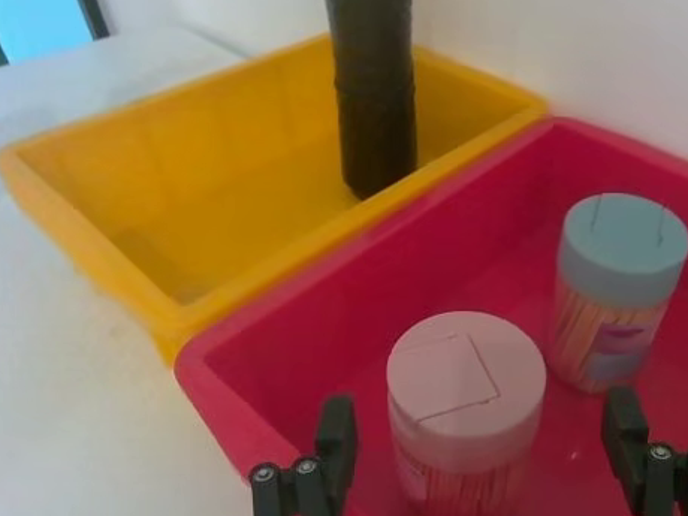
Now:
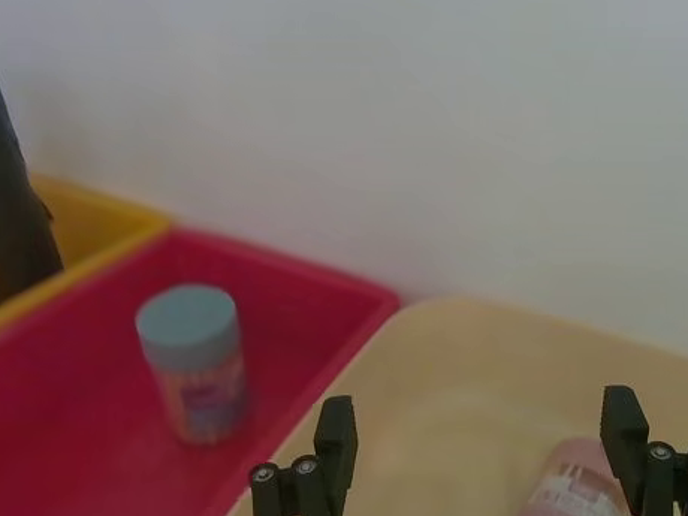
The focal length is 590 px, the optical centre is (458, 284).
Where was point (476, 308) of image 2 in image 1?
out of view
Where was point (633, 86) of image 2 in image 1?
out of view
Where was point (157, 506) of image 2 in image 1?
[548, 460]
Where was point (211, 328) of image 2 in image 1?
[666, 256]
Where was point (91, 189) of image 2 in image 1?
[452, 59]
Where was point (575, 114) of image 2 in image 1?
out of view
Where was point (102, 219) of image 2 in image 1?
[465, 95]
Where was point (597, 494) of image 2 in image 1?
out of view
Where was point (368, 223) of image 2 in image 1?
out of view
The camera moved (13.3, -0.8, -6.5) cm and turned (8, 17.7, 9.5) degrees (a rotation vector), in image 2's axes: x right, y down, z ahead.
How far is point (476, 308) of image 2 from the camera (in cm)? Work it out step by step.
In image 1: out of view, so can't triangulate
Estimated depth ≈ 34.5 cm
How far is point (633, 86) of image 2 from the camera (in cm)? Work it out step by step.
In image 1: out of view, so can't triangulate
Estimated depth ≈ 26.3 cm
